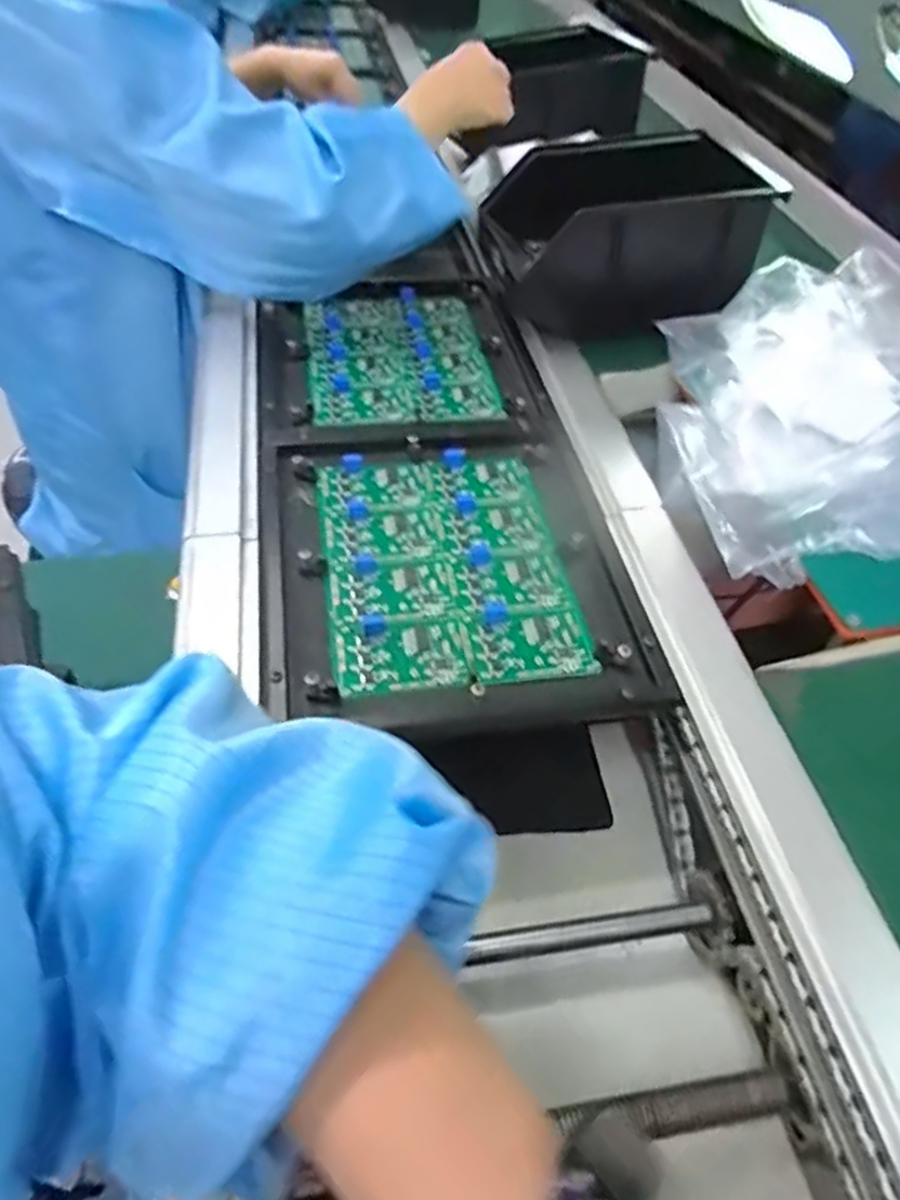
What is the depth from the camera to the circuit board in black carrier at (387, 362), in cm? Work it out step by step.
Opposite edges: (259, 387), (535, 381)
Actual size parallel to the image plane ≈ 24.2 cm
Size in the image = √((535 - 259)² + (387 - 381)²) = 276 px
Focal length ≈ 760 px
Depth = focal length · actual size / size in the image = 760 · 24.2 / 276 = 66.6 cm
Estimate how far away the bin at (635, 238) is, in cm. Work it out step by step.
Opposite edges: (483, 230), (789, 195)
Actual size parallel to the image plane ≈ 28.3 cm
Size in the image = √((789 - 483)² + (230 - 195)²) = 308 px
Depth = focal length · actual size / size in the image = 760 · 28.3 / 308 = 69.8 cm
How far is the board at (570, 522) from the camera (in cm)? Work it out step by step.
Opposite edges: (266, 652), (662, 652)
Actual size parallel to the image plane ≈ 25.8 cm
Size in the image = 662 - 266 = 396 px
Depth = focal length · actual size / size in the image = 760 · 25.8 / 396 = 49.5 cm
